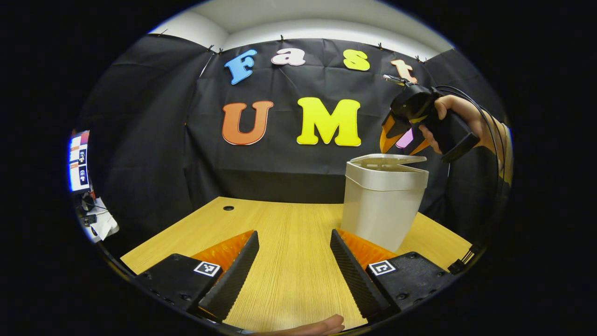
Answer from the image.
From the camera, how far is the bin at <380, 203>?
=> 26.9 centimeters
From the camera, how far is the bare tabletop at <289, 224>?
=> 52.1 centimeters
From the camera, how far is the point at <308, 107>?
=> 71.9 centimeters
From the camera, how far is the point at <328, 59>?
=> 67.3 centimeters
From the camera, how far is the point at <359, 143>?
=> 71.0 centimeters
From the camera, how far is the point at <321, 110>?
=> 71.6 centimeters
Which is further into the scene, the point at <235, 110> or the point at <225, 229>?
=> the point at <235, 110>
Estimate depth: the point at <352, 177>.
=> 34.8 centimeters
